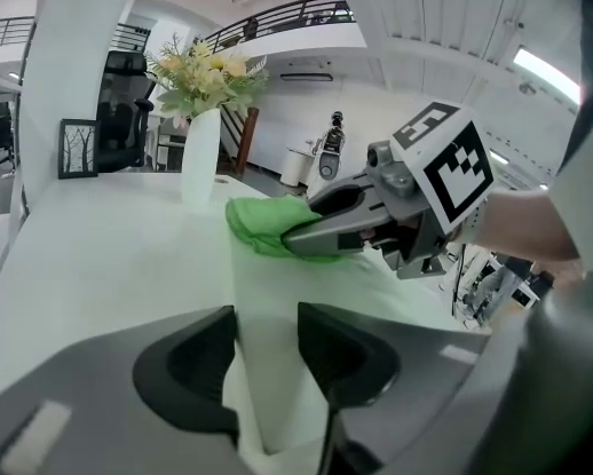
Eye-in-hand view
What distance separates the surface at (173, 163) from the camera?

Around 195.4 centimeters

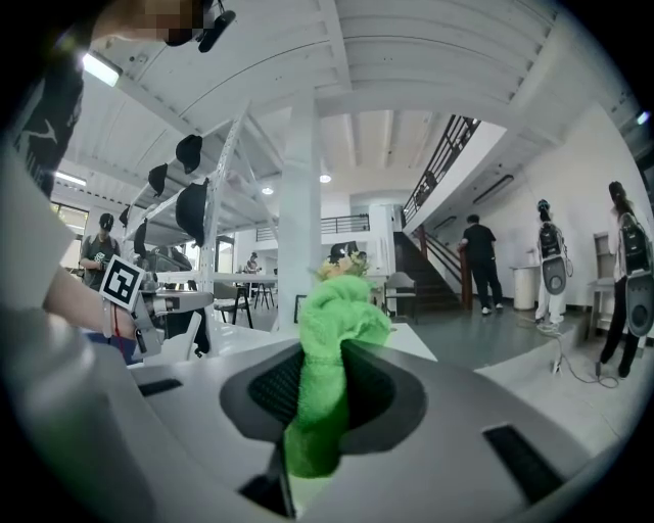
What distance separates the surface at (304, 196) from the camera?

Around 90.6 centimeters

